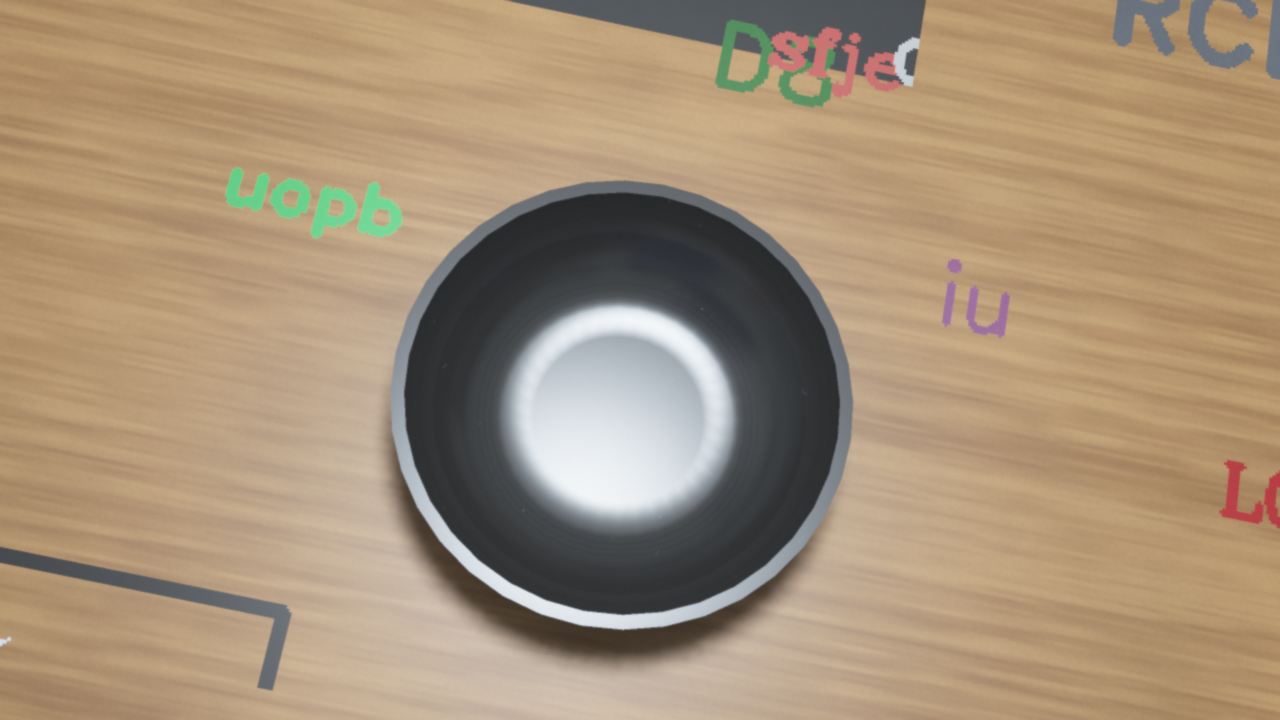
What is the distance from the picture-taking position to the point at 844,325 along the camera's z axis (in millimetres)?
433

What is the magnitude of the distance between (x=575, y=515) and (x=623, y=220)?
0.070m

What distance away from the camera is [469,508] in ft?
1.315

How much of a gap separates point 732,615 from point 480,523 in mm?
62

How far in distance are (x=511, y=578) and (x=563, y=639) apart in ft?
0.085

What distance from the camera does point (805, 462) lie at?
407mm

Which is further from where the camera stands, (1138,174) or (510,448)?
(1138,174)

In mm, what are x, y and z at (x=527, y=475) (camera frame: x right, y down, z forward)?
(-26, 27, 413)

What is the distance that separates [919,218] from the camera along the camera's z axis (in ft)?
1.451

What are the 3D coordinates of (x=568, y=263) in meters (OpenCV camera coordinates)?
(-0.017, -0.023, 0.422)

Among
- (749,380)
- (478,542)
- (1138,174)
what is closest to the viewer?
(478,542)

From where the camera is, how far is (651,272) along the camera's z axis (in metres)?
0.425

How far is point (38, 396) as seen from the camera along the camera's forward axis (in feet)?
1.354

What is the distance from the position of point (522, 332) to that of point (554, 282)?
0.014 meters

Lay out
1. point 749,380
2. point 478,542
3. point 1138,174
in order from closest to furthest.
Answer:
point 478,542 < point 749,380 < point 1138,174

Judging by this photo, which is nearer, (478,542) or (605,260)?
(478,542)

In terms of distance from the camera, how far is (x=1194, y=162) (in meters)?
0.453

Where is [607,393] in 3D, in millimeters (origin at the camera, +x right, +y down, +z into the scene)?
(-8, 8, 419)

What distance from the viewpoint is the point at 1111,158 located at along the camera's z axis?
0.451m

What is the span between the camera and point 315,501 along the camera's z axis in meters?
0.411

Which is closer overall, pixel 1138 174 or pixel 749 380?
pixel 749 380

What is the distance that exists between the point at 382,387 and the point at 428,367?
0.020 metres

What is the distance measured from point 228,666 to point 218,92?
0.140m
